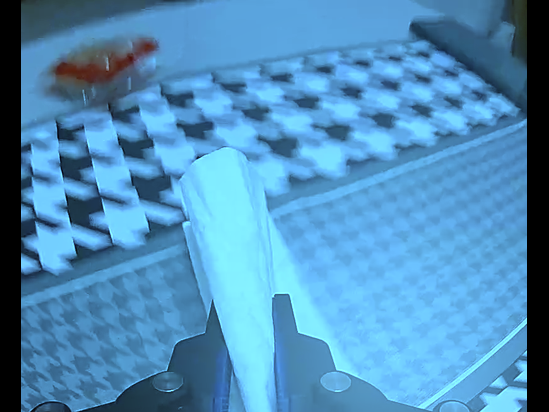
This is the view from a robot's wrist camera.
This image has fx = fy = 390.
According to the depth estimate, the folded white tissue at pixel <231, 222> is 119mm from the camera.
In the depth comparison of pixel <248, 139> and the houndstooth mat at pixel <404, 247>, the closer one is the houndstooth mat at pixel <404, 247>.
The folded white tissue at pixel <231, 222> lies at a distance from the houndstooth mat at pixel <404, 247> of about 92mm.
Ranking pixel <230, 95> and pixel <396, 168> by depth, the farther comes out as pixel <230, 95>.
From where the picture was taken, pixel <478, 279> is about 161mm away.
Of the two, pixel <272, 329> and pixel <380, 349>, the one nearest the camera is pixel <272, 329>.
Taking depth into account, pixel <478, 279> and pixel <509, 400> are 59mm apart.
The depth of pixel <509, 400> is 122mm.
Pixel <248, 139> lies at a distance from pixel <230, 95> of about 47mm.
